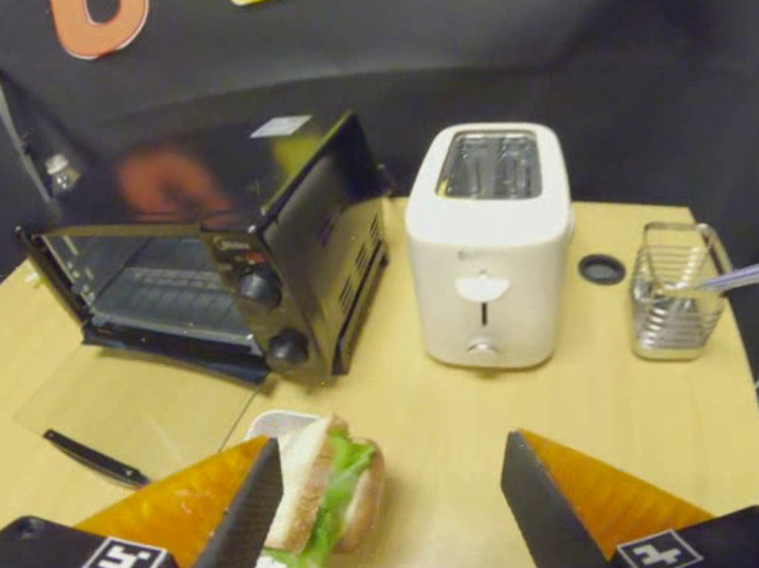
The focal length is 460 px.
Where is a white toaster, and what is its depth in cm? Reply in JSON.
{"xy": [487, 240], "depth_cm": 31.8}
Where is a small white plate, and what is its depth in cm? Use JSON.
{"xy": [277, 426], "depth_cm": 34.8}
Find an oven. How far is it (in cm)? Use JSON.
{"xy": [251, 240], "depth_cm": 30.7}
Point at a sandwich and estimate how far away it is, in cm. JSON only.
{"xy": [330, 498], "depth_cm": 22.1}
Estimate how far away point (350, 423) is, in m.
0.374
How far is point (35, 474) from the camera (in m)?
0.350
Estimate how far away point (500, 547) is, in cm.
25.8
